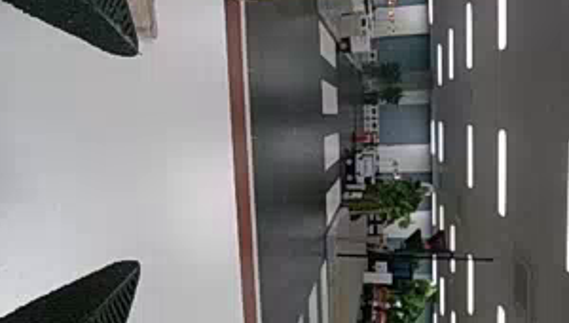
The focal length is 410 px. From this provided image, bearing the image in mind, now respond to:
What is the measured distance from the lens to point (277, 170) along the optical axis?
158.10 inches

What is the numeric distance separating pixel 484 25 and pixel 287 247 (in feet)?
17.715

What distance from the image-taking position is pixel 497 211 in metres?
6.401

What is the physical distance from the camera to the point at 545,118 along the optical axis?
4.327 m

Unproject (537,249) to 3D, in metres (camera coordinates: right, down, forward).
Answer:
(2.963, 1.032, 4.671)

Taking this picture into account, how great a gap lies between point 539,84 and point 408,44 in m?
7.362

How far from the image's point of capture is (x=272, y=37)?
12.839ft

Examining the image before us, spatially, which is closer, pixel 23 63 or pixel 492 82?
pixel 23 63

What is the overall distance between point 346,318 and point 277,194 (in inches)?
234.14

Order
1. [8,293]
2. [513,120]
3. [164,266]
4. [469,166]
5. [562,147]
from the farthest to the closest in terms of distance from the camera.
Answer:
[469,166] > [513,120] > [562,147] > [164,266] > [8,293]

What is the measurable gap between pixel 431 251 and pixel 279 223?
3.559 m

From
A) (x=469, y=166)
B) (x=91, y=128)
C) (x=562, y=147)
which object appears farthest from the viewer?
(x=469, y=166)

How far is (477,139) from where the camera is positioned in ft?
25.411

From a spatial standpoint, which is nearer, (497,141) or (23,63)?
(23,63)

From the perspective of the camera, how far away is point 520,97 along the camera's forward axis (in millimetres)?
5132

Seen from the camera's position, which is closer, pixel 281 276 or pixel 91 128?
pixel 91 128

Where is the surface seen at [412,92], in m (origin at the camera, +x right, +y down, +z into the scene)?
(3.734, -2.017, 11.795)

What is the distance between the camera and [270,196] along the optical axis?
3.748 m

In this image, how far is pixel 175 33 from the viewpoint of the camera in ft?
1.548

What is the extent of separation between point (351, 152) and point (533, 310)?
22.888 feet

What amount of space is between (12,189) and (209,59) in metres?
0.329

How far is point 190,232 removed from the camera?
49.5 cm

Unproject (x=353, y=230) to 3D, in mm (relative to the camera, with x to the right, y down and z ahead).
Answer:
(1661, 1647, 9782)
